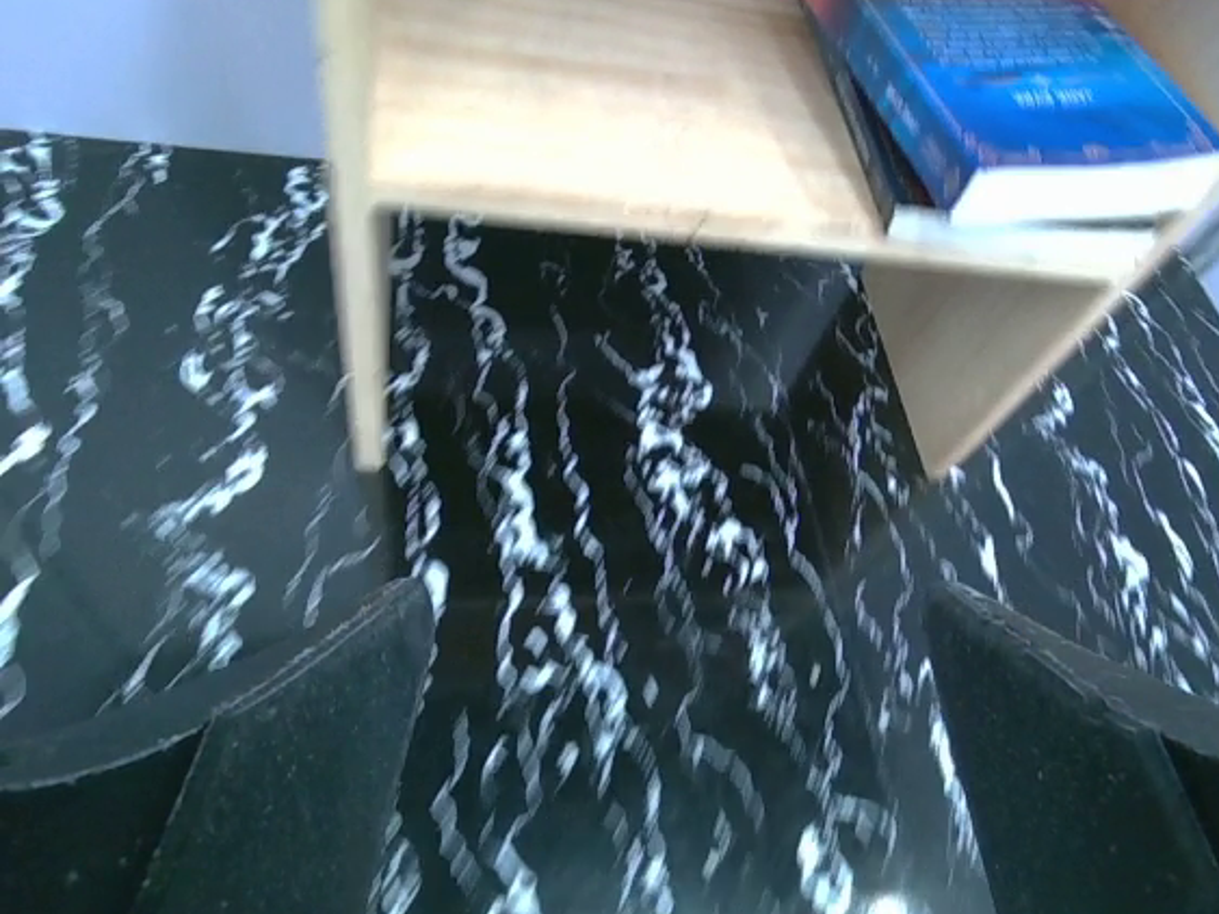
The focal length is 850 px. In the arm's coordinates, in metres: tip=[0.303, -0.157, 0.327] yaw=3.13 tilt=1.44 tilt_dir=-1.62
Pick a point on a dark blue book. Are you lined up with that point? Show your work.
Dark blue book: at (1018, 98)
Spot straight below the gripper: (507, 875)
Gap right in the picture ≈ 0.158 m
Gap up in the picture ≈ 0.282 m
Picture right, in the arm's axes = (cos(yaw), sin(yaw)) = (cos(3.13), sin(3.13)) = (-1.000, 0.012)
Picture up, in the arm's axes = (-sin(yaw), cos(yaw)) = (-0.012, -1.000)
Move = gap right · picture right + gap up · picture up = 0.158 · (-1.000, 0.012) + 0.282 · (-0.012, -1.000) = (-0.161, -0.280) m
Target = tip + move = (0.303, -0.157) + (-0.161, -0.280) = (0.142, -0.437) m
Length of the move = √((-0.161)² + (-0.280)²) = 0.323 m
Lined up (within 0.02 m)? 0.323 ≥ 0.02, so no
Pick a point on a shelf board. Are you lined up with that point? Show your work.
Shelf board: at (657, 102)
Spot straight below the gripper: (507, 875)
Gap right in the picture ≈ 0.009 m
Gap up in the picture ≈ 0.301 m
Picture right, in the arm's axes = (cos(yaw), sin(yaw)) = (cos(3.13), sin(3.13)) = (-1.000, 0.012)
Picture up, in the arm's axes = (-sin(yaw), cos(yaw)) = (-0.012, -1.000)
Move = gap right · picture right + gap up · picture up = 0.009 · (-1.000, 0.012) + 0.301 · (-0.012, -1.000) = (-0.013, -0.301) m
Target = tip + move = (0.303, -0.157) + (-0.013, -0.301) = (0.290, -0.458) m
Length of the move = √((-0.013)² + (-0.301)²) = 0.301 m
Lined up (within 0.02 m)? 0.301 ≥ 0.02, so no
